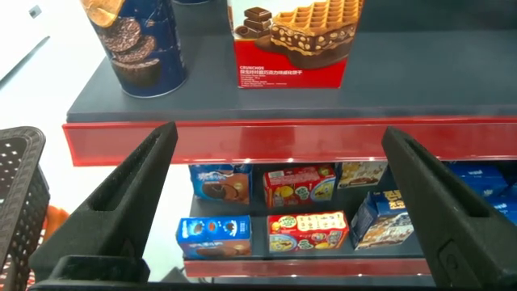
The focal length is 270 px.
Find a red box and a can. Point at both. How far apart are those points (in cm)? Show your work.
Red box: at (311, 230), depth ≈ 50.0 cm
Can: at (133, 23), depth ≈ 20.3 cm
Difference in the image plane ≈ 32.0 cm
Depth difference = 50.0 - 20.3 = 29.7 cm
Distance = √(difference in the image plane² + depth difference²) = √(32.0² + 29.7²) = 43.7 cm
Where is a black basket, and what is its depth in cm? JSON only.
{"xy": [24, 188], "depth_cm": 25.9}
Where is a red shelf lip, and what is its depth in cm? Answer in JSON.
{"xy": [460, 137], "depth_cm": 23.5}
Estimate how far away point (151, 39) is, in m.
0.217
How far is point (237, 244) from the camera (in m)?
0.506
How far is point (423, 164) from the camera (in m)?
0.100
